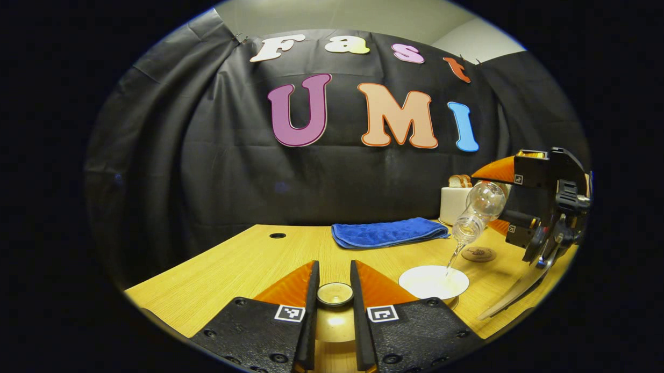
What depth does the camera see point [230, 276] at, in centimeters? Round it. 24 centimeters
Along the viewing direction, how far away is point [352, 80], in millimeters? 640 millimeters
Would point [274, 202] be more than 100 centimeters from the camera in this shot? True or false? false
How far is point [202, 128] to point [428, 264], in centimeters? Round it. 92 centimeters
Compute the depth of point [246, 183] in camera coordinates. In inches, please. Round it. 26 inches
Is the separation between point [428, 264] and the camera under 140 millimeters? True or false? false
